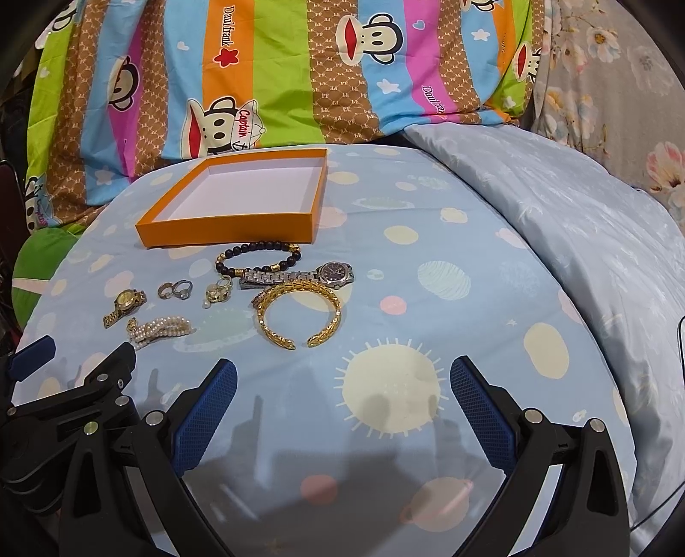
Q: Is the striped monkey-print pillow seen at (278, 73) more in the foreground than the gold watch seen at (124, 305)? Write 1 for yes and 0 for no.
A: 0
